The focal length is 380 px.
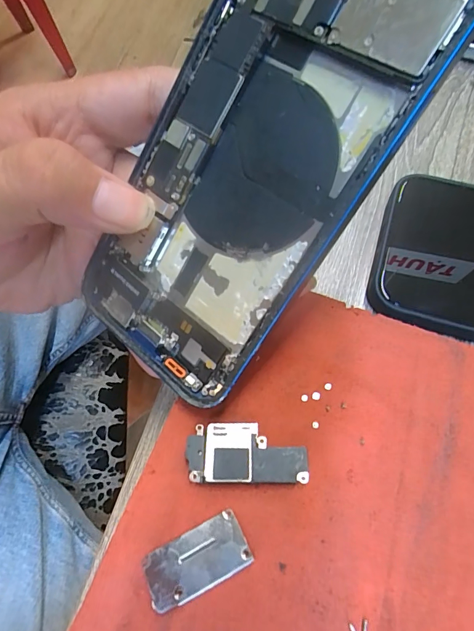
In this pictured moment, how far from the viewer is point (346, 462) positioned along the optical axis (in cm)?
12.4

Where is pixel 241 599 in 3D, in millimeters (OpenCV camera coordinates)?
(1, 82, 111)

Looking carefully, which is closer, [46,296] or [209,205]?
[209,205]

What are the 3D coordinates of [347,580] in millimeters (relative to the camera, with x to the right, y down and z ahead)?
(32, 77, 112)

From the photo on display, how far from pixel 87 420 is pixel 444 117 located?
0.448 metres

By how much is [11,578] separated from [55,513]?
6.2cm

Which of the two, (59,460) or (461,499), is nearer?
(461,499)

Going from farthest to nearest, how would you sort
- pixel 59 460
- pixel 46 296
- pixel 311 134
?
pixel 59 460
pixel 46 296
pixel 311 134

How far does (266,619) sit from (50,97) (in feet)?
0.570

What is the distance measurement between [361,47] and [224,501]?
0.440 ft

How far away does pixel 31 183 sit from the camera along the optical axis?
11.1cm

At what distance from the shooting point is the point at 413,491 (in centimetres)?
11.9

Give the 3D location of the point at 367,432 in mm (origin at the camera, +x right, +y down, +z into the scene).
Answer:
(43, 39, 127)

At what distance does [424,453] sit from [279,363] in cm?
5.4

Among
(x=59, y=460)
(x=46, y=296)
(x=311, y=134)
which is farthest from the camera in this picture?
(x=59, y=460)

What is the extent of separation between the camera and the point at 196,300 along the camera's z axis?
12.9cm

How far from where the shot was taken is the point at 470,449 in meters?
0.123

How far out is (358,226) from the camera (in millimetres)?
200

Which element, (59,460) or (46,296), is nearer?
(46,296)

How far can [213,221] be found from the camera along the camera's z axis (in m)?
0.125

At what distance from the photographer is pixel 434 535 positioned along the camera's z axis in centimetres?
11.5

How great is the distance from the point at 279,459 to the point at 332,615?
0.144 feet

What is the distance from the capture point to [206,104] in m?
0.119
